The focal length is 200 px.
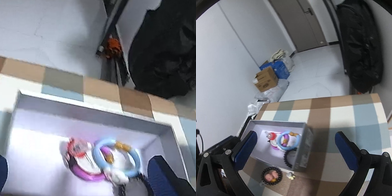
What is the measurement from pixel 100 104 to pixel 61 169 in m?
0.12

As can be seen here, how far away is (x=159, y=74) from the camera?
1.793 ft

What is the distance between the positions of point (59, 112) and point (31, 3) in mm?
1473

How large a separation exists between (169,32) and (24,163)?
0.47 meters

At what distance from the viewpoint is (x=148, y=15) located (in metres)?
0.64

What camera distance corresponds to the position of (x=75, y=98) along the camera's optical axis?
0.938 ft

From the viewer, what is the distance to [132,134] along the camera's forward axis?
0.24 meters

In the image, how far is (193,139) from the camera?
1.100ft

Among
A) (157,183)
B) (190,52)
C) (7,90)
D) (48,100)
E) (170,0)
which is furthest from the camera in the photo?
(170,0)

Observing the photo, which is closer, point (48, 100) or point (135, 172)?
point (48, 100)

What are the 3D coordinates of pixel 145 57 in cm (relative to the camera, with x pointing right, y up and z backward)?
(14.2, 12.1, -58.0)

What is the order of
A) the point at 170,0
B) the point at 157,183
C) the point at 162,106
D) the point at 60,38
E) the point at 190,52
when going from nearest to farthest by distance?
the point at 157,183 < the point at 162,106 < the point at 190,52 < the point at 170,0 < the point at 60,38

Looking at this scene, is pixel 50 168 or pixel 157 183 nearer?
pixel 157 183

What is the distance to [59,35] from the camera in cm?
119.1

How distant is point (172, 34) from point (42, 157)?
44.2 centimetres

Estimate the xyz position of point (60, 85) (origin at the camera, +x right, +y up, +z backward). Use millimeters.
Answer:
(-55, 19, -293)

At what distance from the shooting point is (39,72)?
29.1 centimetres

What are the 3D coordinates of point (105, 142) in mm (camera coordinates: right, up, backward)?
(10, -52, -233)

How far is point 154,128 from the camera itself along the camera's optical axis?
234mm

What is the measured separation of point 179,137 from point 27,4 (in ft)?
4.75

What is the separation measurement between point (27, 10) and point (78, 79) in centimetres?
121.7

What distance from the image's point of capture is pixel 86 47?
3.998 feet

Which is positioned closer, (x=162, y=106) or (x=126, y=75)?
(x=162, y=106)
